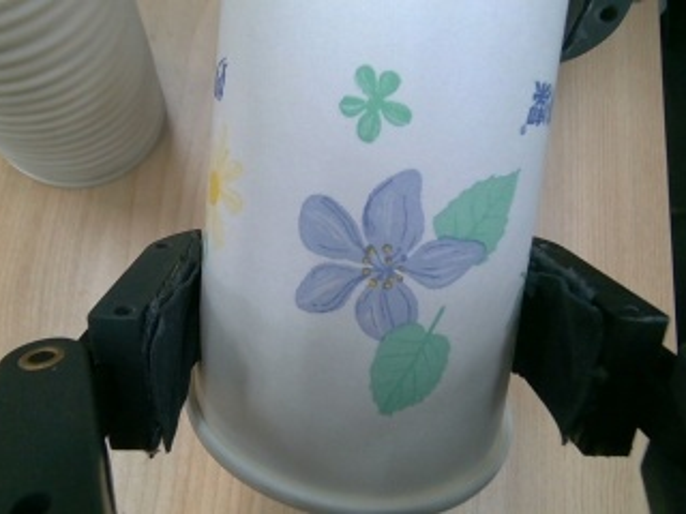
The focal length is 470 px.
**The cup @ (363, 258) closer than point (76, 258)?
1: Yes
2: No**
1

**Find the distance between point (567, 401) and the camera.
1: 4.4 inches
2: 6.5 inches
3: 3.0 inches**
3

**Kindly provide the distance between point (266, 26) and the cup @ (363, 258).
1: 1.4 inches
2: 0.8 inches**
1

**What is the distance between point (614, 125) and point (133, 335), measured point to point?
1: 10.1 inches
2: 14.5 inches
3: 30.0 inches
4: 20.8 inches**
1

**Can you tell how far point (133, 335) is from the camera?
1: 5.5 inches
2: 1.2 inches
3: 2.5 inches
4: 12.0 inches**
3

